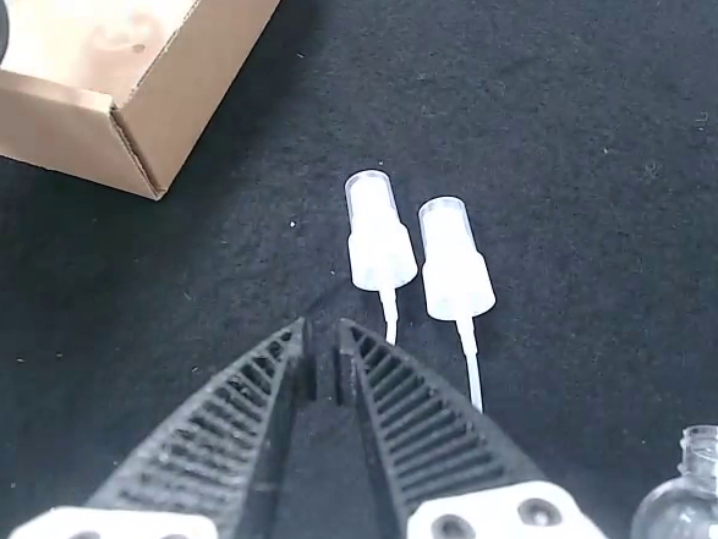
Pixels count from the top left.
Given the box at (x=124, y=113) and point (x=656, y=97), return the one closer to the camera. Format: JSON
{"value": "box at (x=124, y=113)"}
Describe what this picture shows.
Two white spray pump tops with thin tubes lie in front of a gripper's ridged fingers, with part of an open cardboard box at the upper left and part of a clear bottle at the lower right.
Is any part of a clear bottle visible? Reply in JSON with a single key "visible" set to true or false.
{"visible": true}
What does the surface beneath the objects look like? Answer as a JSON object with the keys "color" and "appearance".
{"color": "black", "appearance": "dark, cloth-like surface with small light specks"}
